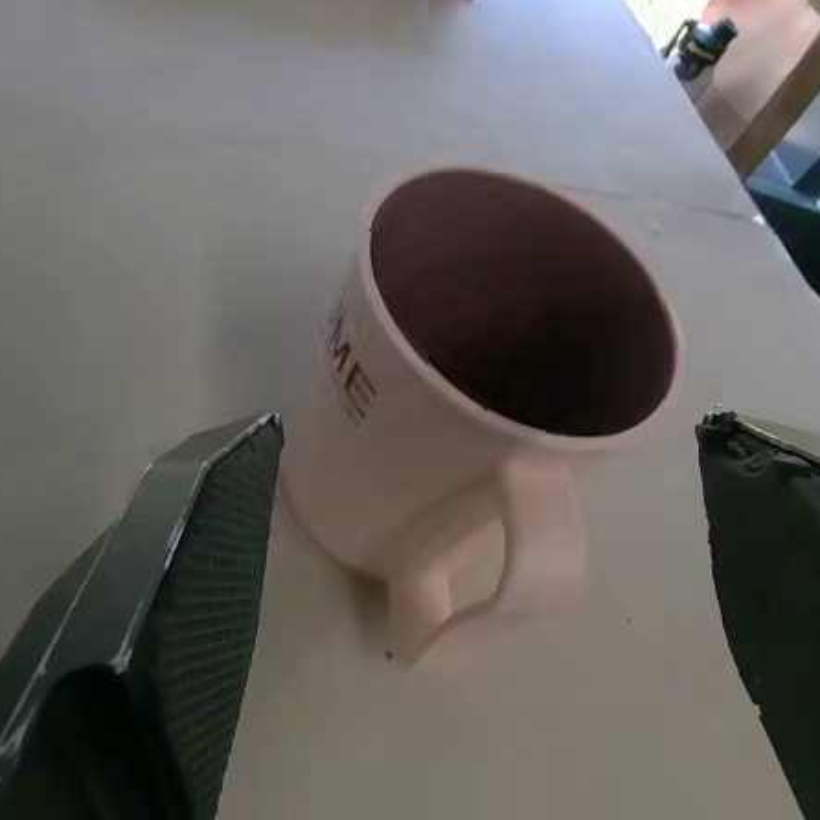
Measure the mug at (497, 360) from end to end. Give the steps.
Real size ≈ 12.5 cm
Edge pixels: (389, 628), (563, 198)
Size in pixels = sqrt((563 - 389)^2 + (628 - 198)^2) = 464 px
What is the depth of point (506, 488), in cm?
15.4
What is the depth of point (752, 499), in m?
0.084
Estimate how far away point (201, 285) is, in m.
0.249
